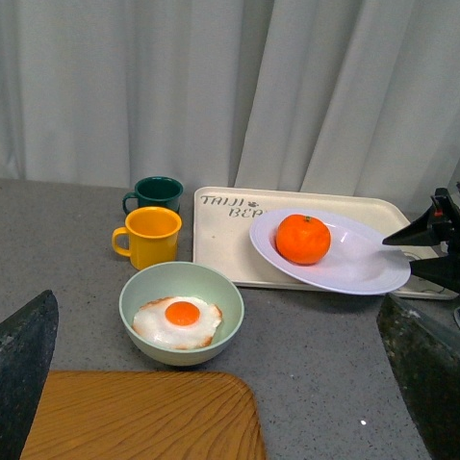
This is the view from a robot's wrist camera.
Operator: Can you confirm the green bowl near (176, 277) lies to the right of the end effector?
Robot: Nope
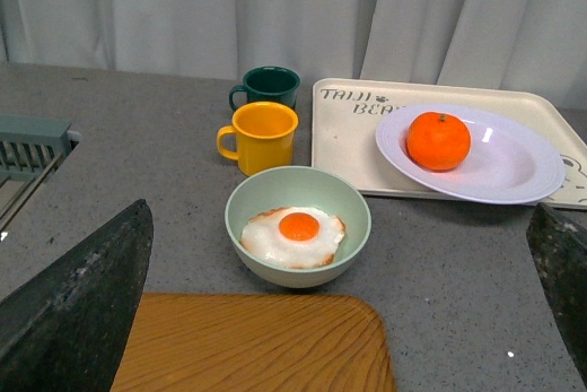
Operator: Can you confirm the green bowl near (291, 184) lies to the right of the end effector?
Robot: Nope
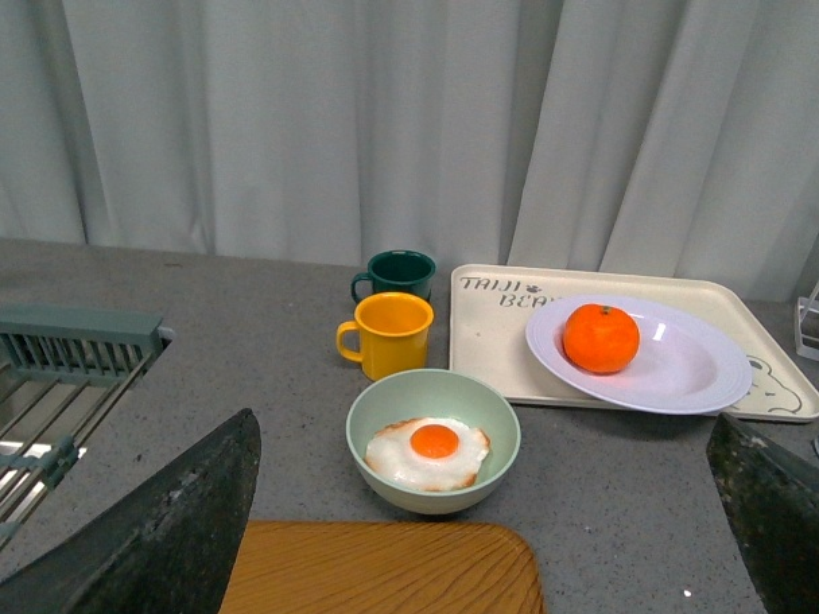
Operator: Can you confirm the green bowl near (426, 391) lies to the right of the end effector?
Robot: Nope
